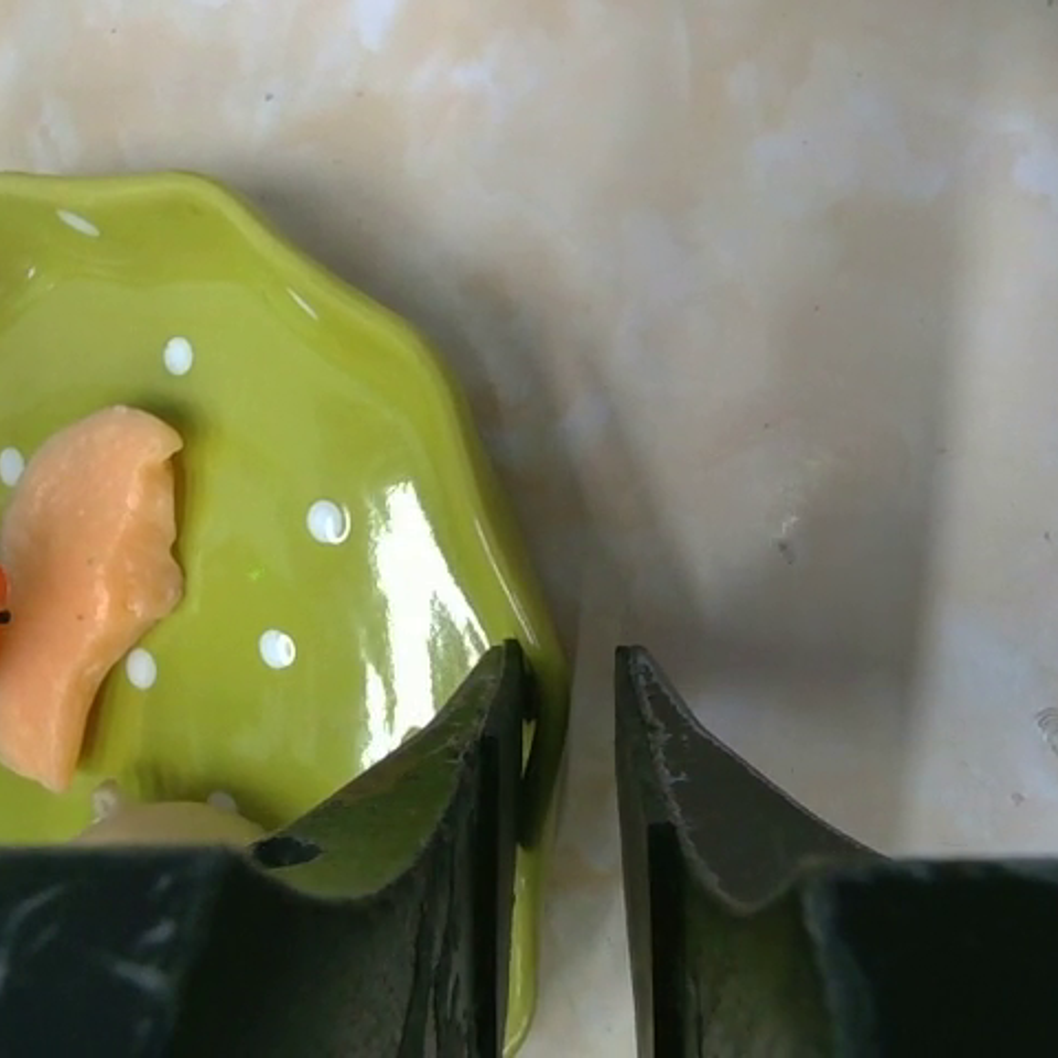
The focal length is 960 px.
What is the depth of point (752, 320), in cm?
14.3
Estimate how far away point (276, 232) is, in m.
0.15
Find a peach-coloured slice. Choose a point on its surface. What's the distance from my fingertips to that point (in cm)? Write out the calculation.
Where the fingertips would meet: pixel (572, 667), depth ≈ 14.9 cm
Peach-coloured slice: pixel (87, 523), depth ≈ 16.8 cm
Forward = object depth - fingertip depth = 16.8 - 14.9 = 1.9 cm
Right of the fingertips ≈ -8.7 cm
Down from the fingertips ≈ -2.3 cm
Total distance = sqrt(forward^2 + right^2 + down^2) = sqrt(1.9^2 + (-8.7)^2 + (-2.3)^2) = 9.2 cm
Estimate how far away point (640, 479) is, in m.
0.15
